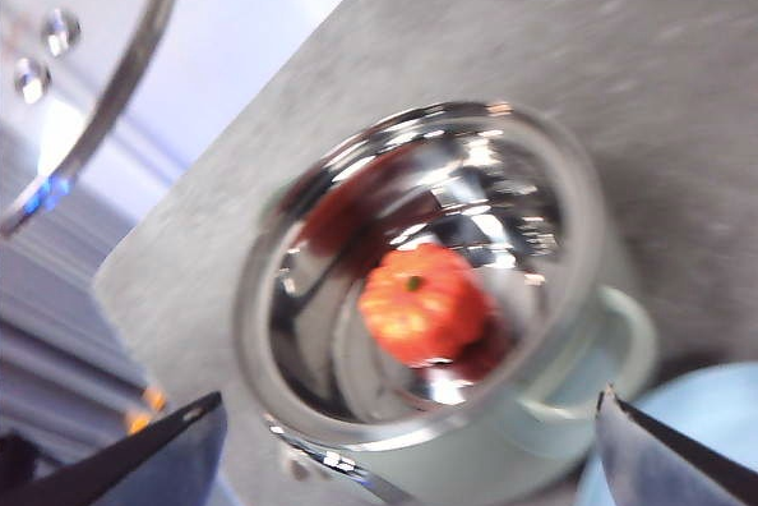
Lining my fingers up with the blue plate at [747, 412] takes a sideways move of seven inches to the right.
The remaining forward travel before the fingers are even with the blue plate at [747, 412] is seven inches.
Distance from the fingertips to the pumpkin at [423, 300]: eight inches.
